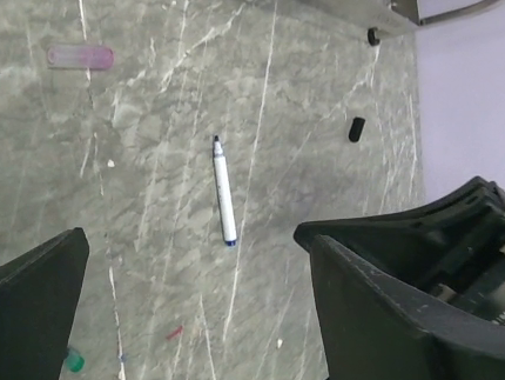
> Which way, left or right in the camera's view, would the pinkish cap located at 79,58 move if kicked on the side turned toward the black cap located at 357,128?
left
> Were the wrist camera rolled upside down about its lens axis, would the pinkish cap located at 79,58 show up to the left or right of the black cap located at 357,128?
right
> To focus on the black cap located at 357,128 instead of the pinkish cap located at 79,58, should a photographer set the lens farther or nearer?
farther
